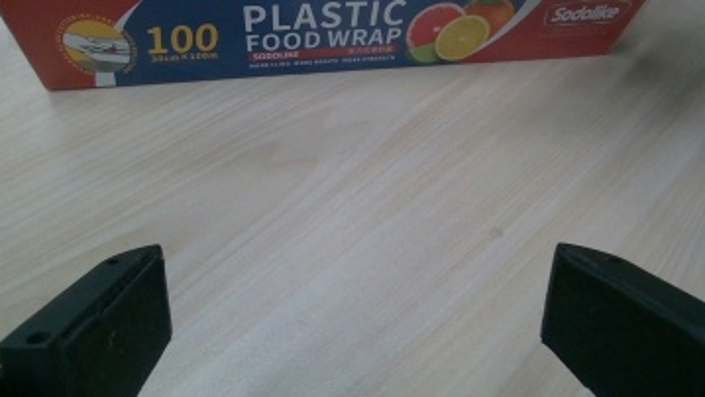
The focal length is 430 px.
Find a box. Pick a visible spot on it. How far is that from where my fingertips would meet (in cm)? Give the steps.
Where the fingertips would meet: pixel (350, 264), depth ≈ 11.4 cm
Box: pixel (321, 34), depth ≈ 22.9 cm
Ahead = object depth - fingertip depth = 22.9 - 11.4 = 11.5 cm
Right of the fingertips ≈ -0.6 cm
Down from the fingertips ≈ -11.6 cm
Total distance = √(ahead² + right² + down²) = √(11.5² + (-0.6)² + (-11.6)²) = 16.3 cm
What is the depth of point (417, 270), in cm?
18.6
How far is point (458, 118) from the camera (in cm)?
23.4
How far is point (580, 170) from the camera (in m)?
0.220
